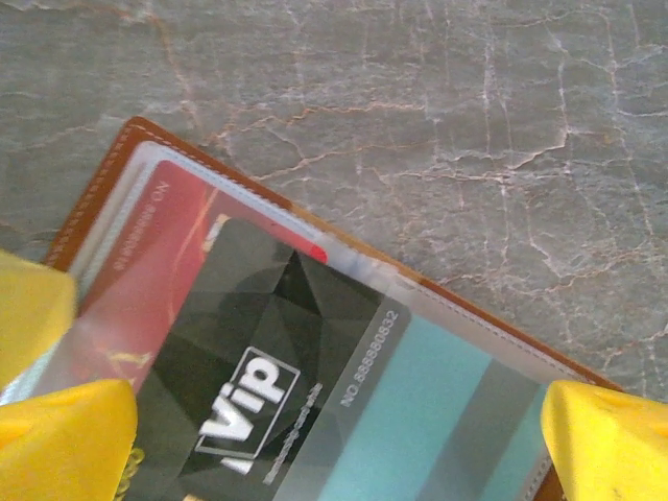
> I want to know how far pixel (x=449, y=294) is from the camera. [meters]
0.111 meters
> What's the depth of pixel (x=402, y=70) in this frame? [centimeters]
12.4 centimeters
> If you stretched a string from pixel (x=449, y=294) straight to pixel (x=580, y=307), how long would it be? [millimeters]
37 millimeters
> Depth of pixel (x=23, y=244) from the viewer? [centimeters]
13.3 centimeters
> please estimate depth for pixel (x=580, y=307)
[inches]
4.4 inches
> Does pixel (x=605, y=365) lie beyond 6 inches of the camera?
no
